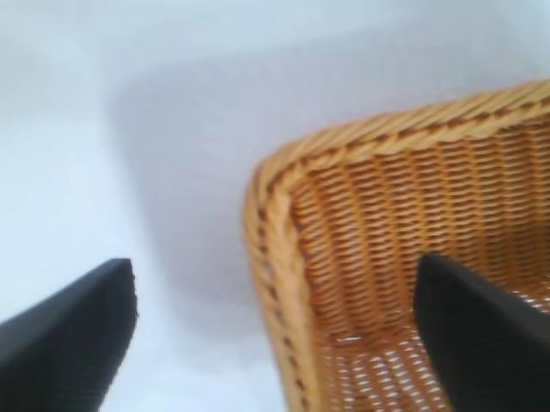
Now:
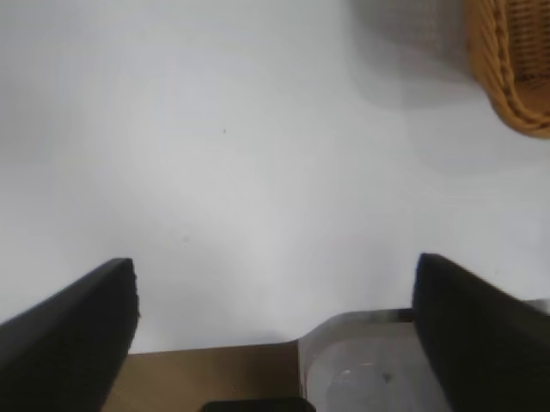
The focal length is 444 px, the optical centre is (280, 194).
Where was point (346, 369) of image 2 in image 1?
out of view
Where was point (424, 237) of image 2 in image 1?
out of view
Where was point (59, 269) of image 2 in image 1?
out of view
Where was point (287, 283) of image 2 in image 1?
out of view
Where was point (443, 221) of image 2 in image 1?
out of view
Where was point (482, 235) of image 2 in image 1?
out of view
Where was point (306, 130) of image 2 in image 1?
out of view
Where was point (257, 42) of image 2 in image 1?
hidden
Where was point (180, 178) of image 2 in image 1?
out of view
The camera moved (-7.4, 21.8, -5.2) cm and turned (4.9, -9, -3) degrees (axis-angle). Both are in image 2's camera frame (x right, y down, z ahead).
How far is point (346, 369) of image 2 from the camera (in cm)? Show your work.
Same point in image 1: out of view, so can't triangulate
Depth by eye: about 36.6 cm
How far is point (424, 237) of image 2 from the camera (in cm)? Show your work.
Same point in image 1: out of view, so can't triangulate
Depth by eye: about 35.4 cm
